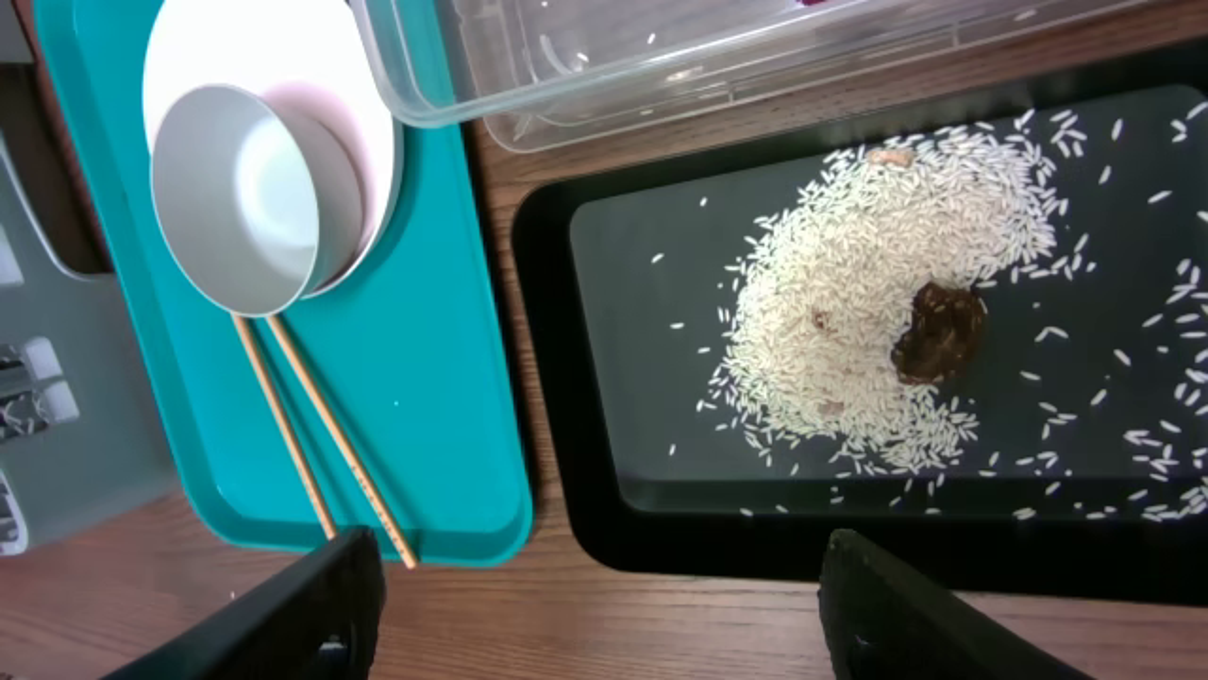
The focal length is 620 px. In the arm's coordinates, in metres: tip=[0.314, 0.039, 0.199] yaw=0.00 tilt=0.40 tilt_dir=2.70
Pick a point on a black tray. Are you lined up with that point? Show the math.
Black tray: pixel (1054, 556)
Where the gripper would land: (759, 307)
Gap right in the image ≈ 0.127 m
Gap up in the image ≈ -0.092 m
Image right, in the arm's axes = (cos(yaw), sin(yaw)) = (cos(0.00), sin(0.00)) = (1.000, 0.000)
Image up, in the arm's axes = (-sin(yaw), cos(yaw)) = (0.000, 1.000)
Move = gap right · image right + gap up · image up = 0.127 · (1.000, 0.000) + (-0.092) · (0.000, 1.000) = (0.127, -0.092) m
New position = tip + move = (0.314, 0.039) + (0.127, -0.092) = (0.441, -0.053) m
Length of the move = √(0.127² + (-0.092)²) = 0.157 m
Lined up (within 0.02 m)? 0.157 ≥ 0.02, so no
